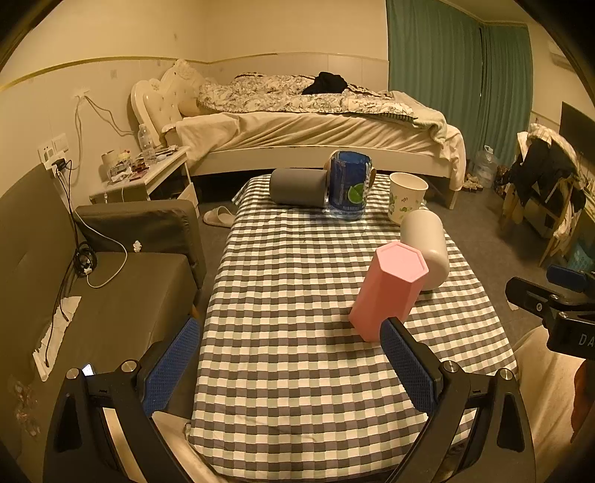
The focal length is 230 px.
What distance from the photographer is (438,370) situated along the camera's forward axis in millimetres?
60

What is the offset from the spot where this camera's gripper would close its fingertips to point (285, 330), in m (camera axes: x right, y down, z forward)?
(-0.003, 0.049, 0.113)

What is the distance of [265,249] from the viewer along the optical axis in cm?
34.3

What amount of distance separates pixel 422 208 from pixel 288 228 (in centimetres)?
29.3

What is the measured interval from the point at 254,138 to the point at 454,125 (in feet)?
9.553

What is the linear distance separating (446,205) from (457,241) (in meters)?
0.469

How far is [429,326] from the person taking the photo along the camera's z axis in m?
0.231

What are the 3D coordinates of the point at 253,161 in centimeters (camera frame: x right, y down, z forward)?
(-20.4, -53.8, 124.2)

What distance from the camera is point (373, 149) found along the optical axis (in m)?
1.172

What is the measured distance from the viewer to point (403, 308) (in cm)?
18.3

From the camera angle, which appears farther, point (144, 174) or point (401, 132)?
point (401, 132)

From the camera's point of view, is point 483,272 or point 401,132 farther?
point 401,132

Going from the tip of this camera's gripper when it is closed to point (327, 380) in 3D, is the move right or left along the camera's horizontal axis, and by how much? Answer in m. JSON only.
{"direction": "right", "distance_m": 0.039}

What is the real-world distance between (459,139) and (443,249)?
144.0cm

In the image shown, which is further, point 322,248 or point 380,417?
point 322,248

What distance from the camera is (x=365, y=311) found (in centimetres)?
21.2

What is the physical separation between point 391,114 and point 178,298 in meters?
1.361

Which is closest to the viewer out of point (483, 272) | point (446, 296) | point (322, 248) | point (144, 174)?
point (446, 296)

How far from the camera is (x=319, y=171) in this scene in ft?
1.279

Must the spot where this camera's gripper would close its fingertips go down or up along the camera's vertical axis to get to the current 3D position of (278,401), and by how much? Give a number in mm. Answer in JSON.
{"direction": "down", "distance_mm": 103}

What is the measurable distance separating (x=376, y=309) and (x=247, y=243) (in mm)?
227

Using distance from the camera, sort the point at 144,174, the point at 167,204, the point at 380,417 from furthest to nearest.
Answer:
the point at 144,174
the point at 167,204
the point at 380,417

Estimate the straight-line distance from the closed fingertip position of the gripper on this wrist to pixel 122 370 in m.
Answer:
0.094

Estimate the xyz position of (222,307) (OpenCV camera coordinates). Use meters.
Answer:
(-0.080, 0.065, 0.267)

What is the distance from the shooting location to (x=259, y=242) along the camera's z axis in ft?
1.177

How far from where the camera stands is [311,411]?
0.175 metres

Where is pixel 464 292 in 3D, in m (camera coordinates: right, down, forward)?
(0.258, 0.056, 0.260)
